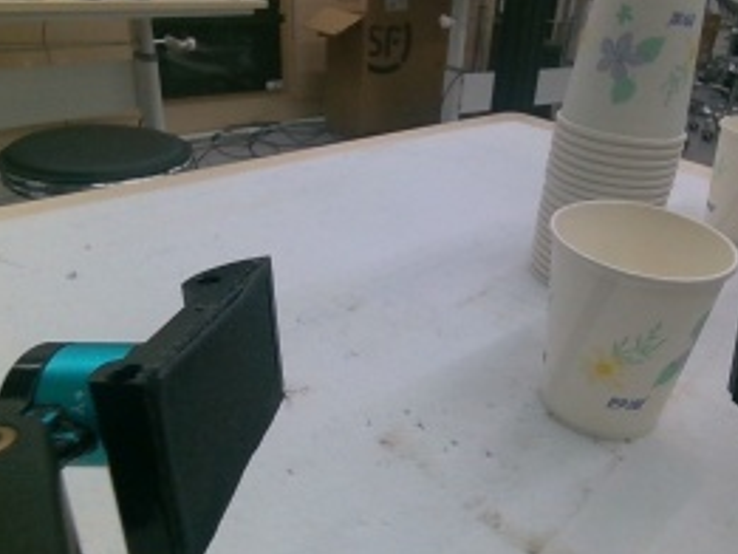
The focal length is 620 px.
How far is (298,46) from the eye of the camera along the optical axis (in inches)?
115.50

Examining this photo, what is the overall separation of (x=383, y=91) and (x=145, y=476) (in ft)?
9.069

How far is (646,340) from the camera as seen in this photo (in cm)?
21.4

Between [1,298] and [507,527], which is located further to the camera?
[1,298]

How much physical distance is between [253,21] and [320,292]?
273.4cm

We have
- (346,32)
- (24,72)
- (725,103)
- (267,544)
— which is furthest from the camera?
(725,103)

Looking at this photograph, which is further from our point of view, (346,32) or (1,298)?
(346,32)

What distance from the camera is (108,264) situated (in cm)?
36.4

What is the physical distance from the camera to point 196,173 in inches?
19.55

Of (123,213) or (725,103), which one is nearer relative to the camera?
(123,213)

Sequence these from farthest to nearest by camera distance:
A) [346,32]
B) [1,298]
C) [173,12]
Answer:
1. [346,32]
2. [173,12]
3. [1,298]

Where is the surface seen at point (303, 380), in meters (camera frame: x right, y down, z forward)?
(-0.027, 0.045, 0.274)

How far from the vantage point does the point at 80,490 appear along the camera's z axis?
0.220 meters

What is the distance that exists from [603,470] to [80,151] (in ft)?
3.853

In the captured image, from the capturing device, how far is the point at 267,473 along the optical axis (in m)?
0.226

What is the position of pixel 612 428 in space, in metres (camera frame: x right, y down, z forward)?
(0.100, 0.062, 0.239)

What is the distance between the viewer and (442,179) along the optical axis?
0.517 m

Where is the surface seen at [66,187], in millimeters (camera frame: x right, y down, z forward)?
(-494, -147, 1094)

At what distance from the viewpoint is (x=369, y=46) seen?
102.13 inches

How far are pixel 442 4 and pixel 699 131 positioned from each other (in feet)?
5.630

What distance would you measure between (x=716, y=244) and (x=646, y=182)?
0.091 meters

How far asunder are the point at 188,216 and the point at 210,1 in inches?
52.58

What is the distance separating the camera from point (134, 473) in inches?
2.84
